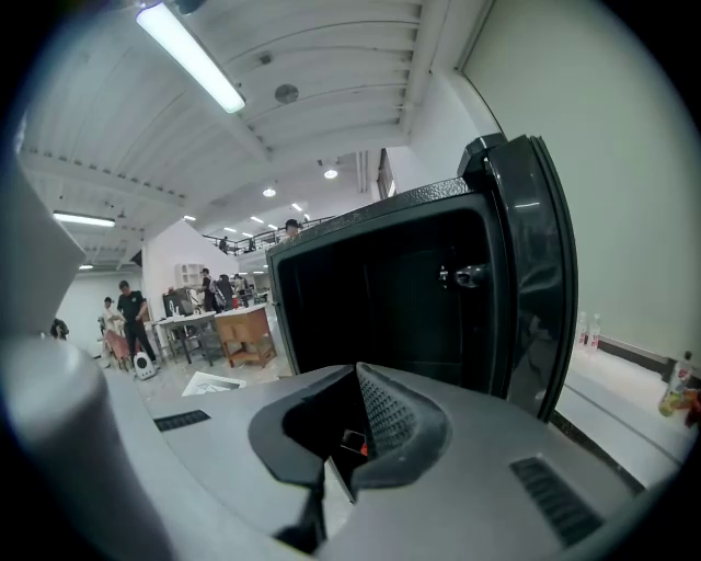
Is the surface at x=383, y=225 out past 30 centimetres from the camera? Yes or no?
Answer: no
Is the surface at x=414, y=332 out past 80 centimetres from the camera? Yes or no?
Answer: no
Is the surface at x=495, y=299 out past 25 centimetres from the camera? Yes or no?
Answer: no
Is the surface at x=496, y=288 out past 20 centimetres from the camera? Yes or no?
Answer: no
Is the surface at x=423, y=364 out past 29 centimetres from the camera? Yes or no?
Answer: yes
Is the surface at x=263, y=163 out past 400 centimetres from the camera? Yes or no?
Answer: no
